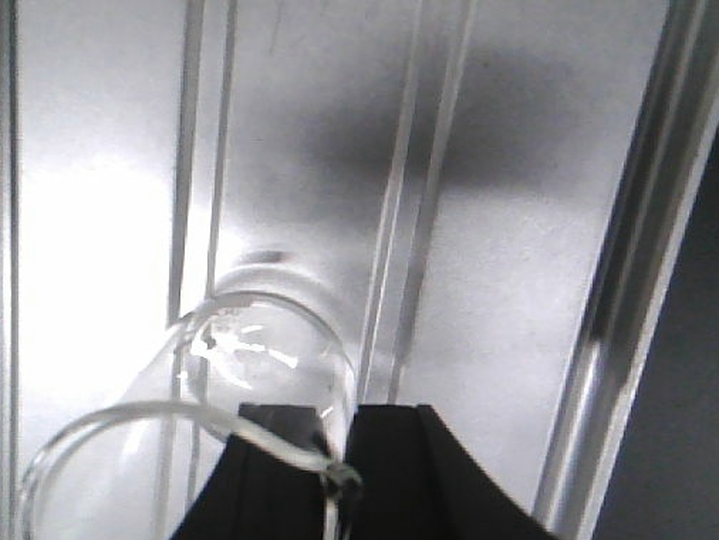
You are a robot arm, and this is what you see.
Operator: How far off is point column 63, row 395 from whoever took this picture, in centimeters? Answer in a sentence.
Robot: Point column 63, row 395 has a depth from the camera of 16.7 cm.
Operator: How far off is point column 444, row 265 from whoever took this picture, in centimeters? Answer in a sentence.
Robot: Point column 444, row 265 has a depth from the camera of 15.7 cm.
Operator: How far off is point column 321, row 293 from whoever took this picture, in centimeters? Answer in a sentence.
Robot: Point column 321, row 293 has a depth from the camera of 16.0 cm.
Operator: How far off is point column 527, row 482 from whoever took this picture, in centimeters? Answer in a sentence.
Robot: Point column 527, row 482 has a depth from the camera of 17.2 cm.
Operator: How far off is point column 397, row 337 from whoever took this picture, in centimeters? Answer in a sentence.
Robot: Point column 397, row 337 has a depth from the camera of 16.3 cm.
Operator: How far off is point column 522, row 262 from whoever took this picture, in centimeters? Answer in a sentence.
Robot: Point column 522, row 262 has a depth from the camera of 15.6 cm.
